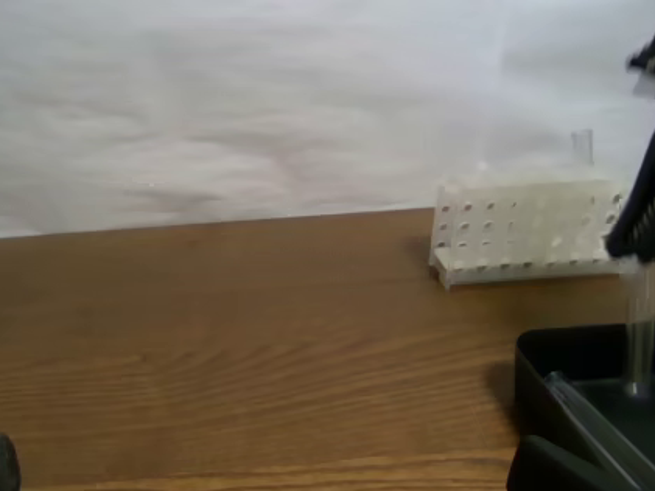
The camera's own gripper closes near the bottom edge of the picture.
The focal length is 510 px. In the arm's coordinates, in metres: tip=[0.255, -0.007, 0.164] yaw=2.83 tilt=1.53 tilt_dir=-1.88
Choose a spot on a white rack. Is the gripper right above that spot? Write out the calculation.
White rack: pixel (520, 226)
Going straight down, the gripper lands: below the picture
Error right in the picture ≈ 0.205 m
Error up in the picture ≈ 0.361 m
Picture right, in the arm's axes = (cos(yaw), sin(yaw)) = (cos(2.83), sin(2.83)) = (-0.952, 0.307)
Picture up, in the arm's axes = (-sin(yaw), cos(yaw)) = (-0.307, -0.952)
Move = error right · picture right + error up · picture up = 0.205 · (-0.952, 0.307) + 0.361 · (-0.307, -0.952) = (-0.306, -0.281) m
Target = tip + move = (0.255, -0.007) + (-0.306, -0.281) = (-0.051, -0.288) m
Length of the move = √((-0.306)² + (-0.281)²) = 0.415 m
Lined up (within 0.02 m)? 0.415 ≥ 0.02, so no
